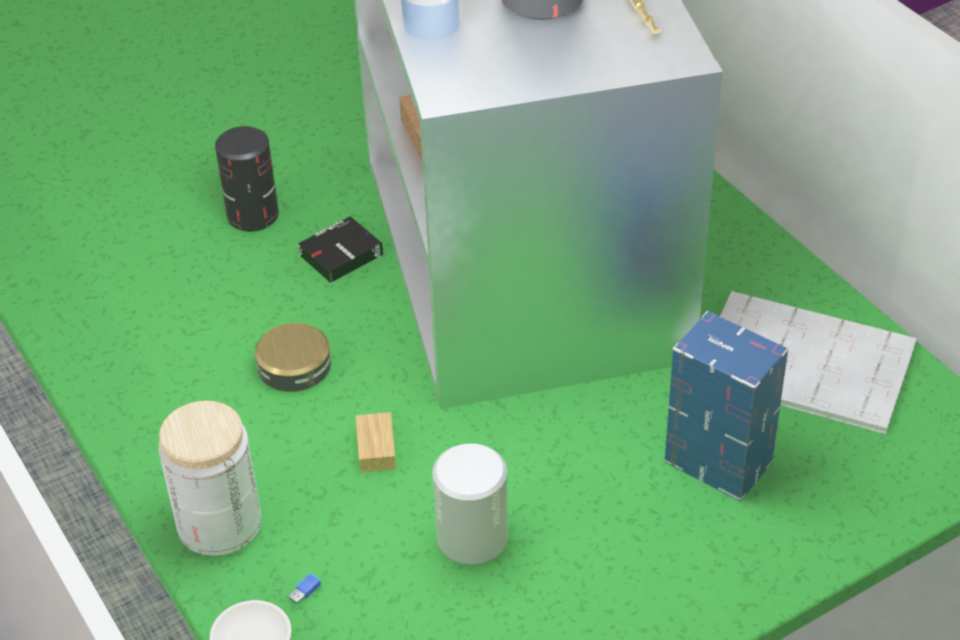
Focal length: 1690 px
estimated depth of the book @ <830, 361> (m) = 1.91
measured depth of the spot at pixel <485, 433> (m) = 1.86
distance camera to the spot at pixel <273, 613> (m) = 1.68
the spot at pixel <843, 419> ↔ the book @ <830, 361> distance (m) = 0.08
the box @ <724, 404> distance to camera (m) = 1.70
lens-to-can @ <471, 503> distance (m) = 1.66
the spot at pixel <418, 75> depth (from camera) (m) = 1.66
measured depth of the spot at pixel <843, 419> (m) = 1.86
